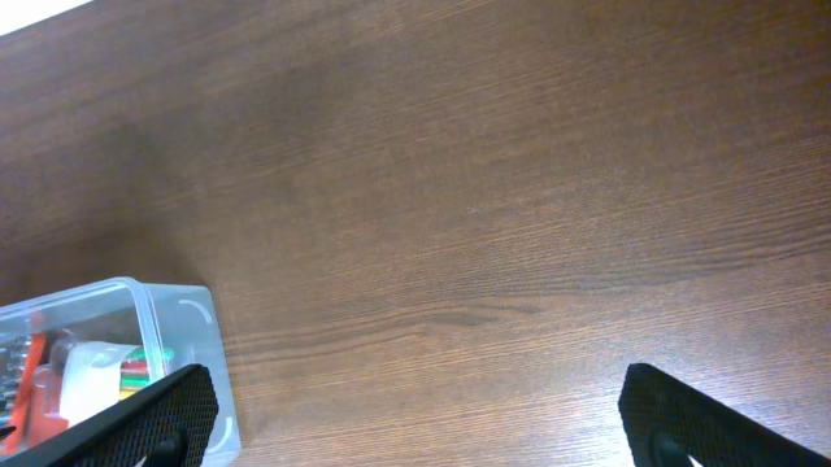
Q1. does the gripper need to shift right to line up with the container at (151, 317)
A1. Nope

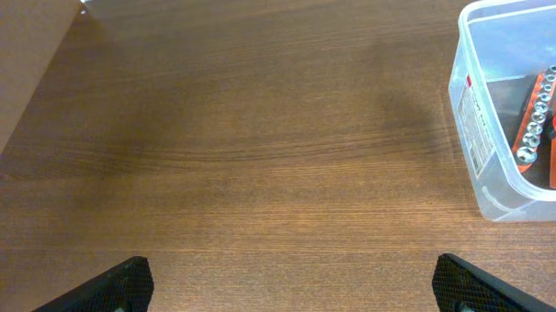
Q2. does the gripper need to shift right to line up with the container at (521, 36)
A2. Yep

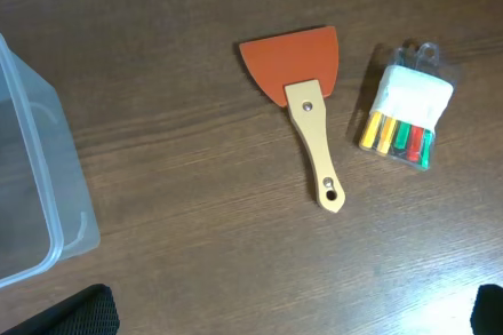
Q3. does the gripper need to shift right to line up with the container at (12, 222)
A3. Nope

